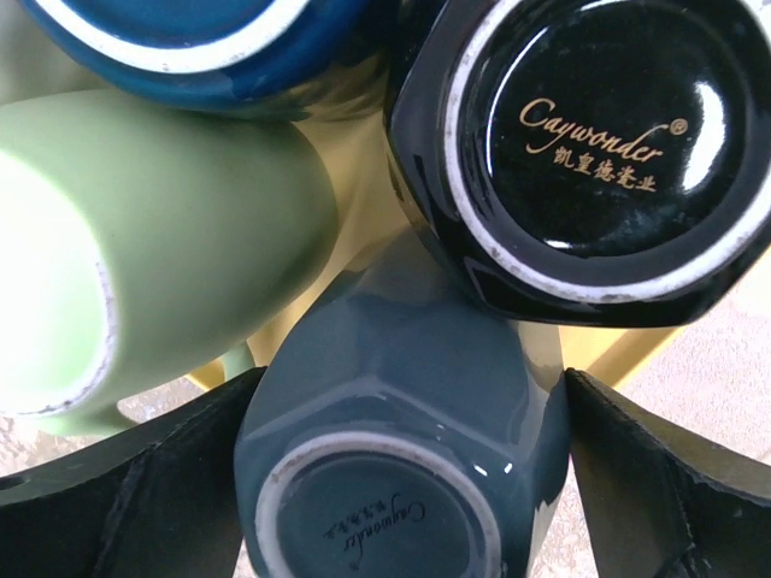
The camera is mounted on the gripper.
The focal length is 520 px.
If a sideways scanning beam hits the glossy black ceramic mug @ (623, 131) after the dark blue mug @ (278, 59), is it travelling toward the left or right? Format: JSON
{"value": "right"}
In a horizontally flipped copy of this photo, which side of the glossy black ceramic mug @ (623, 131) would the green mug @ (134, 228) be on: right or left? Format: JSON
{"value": "right"}
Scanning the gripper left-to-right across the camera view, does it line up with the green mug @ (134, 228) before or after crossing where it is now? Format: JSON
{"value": "before"}
